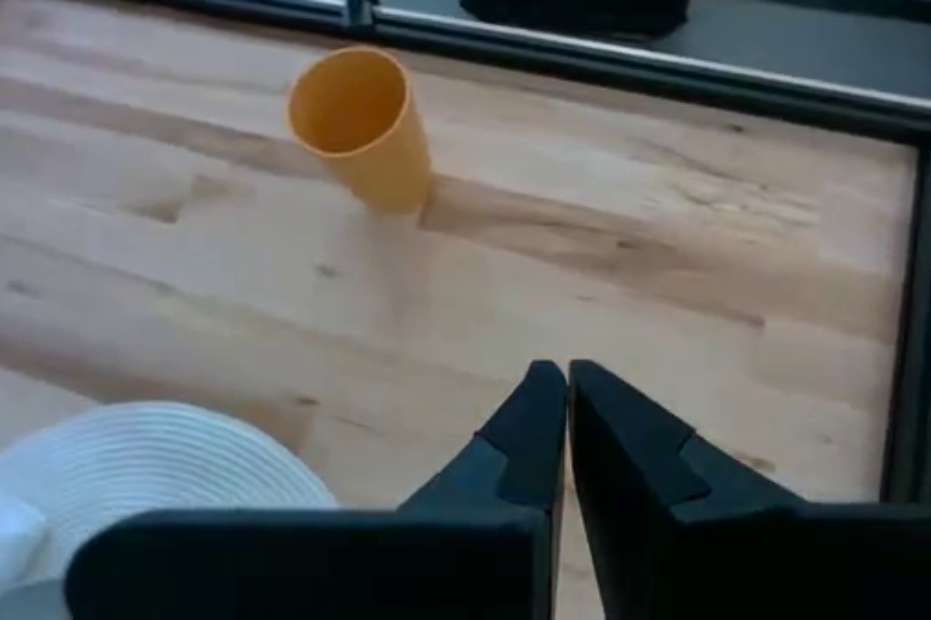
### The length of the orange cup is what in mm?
About 110 mm

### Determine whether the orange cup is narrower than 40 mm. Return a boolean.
False

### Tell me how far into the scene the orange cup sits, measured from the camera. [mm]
About 411 mm

